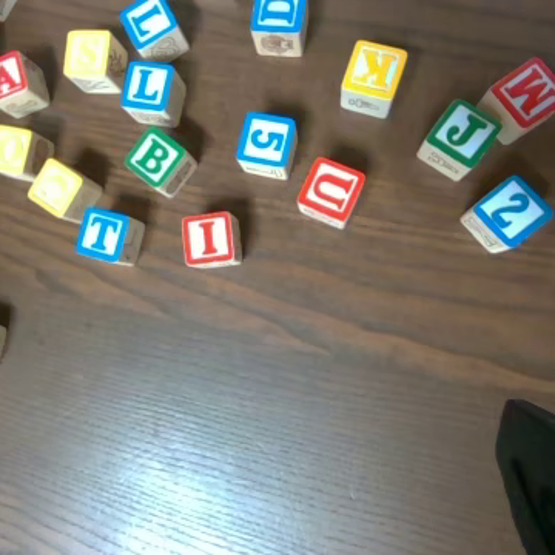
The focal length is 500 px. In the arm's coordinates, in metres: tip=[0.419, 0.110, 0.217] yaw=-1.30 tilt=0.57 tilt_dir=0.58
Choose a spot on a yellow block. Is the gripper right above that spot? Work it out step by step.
Yellow block: pixel (376, 63)
Where the gripper would land: (295, 368)
Offset right in the image ≈ 0.050 m
Offset up in the image ≈ 0.175 m
Image right, in the arm's axes = (cos(yaw), sin(yaw)) = (cos(-1.30), sin(-1.30)) = (0.267, -0.964)
Image up, in the arm's axes = (-sin(yaw), cos(yaw)) = (0.964, 0.267)
Move = offset right × image right + offset up × image up = 0.050 × (0.267, -0.964) + 0.175 × (0.964, 0.267) = (0.182, -0.001) m
New position = tip + move = (0.419, 0.110) + (0.182, -0.001) = (0.601, 0.109) m
Distance to move = √(0.182² + (-0.001)²) = 0.182 m
Lined up (within 0.02 m)? 0.182 ≥ 0.02, so no
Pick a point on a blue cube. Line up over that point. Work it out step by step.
Blue cube: pixel (267, 145)
Where the gripper would land: (295, 368)
Offset right in the image ≈ -0.013 m
Offset up in the image ≈ 0.131 m
Image right, in the arm's axes = (cos(yaw), sin(yaw)) = (cos(-1.30), sin(-1.30)) = (0.267, -0.964)
Image up, in the arm's axes = (-sin(yaw), cos(yaw)) = (0.964, 0.267)
Move = offset right × image right + offset up × image up = -0.013 × (0.267, -0.964) + 0.131 × (0.964, 0.267) = (0.123, 0.048) m
New position = tip + move = (0.419, 0.110) + (0.123, 0.048) = (0.542, 0.158) m
Distance to move = √(0.123² + 0.048²) = 0.132 m
Lined up already (within 0.02 m)? 0.132 ≥ 0.02, so no
